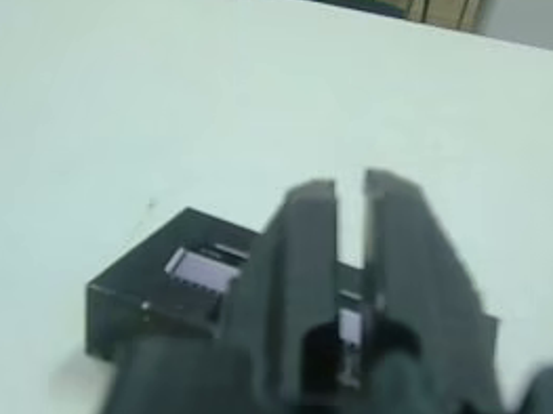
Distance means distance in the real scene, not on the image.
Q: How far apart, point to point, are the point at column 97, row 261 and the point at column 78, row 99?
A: 14.9cm
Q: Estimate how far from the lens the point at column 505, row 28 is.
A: 258.6cm
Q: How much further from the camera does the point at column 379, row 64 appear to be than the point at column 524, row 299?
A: 26.0cm
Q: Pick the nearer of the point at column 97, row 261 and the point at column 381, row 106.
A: the point at column 97, row 261
